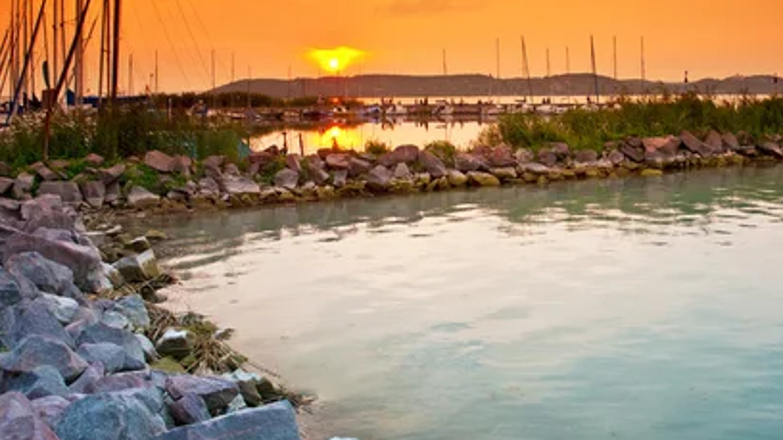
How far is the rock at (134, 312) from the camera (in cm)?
749.6
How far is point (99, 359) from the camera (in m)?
5.65
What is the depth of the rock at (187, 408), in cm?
486.7
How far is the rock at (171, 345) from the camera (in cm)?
678.5
